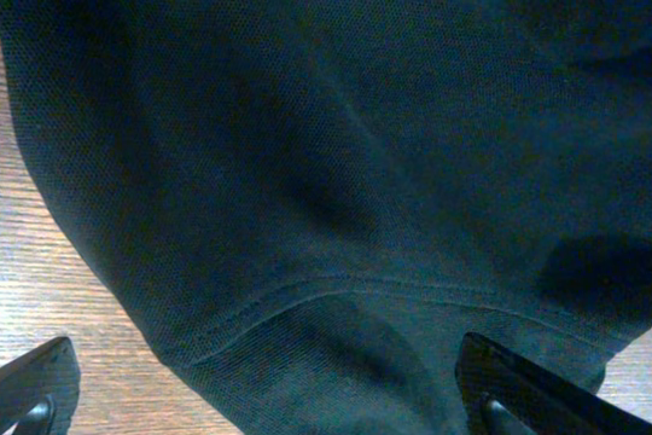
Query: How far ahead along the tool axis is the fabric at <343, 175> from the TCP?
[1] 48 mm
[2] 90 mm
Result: 1
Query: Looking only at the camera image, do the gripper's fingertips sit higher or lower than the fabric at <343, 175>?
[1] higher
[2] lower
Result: 2
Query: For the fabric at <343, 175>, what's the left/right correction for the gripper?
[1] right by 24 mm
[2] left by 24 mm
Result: 1
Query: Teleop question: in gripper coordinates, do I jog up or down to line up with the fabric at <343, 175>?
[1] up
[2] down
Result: 1
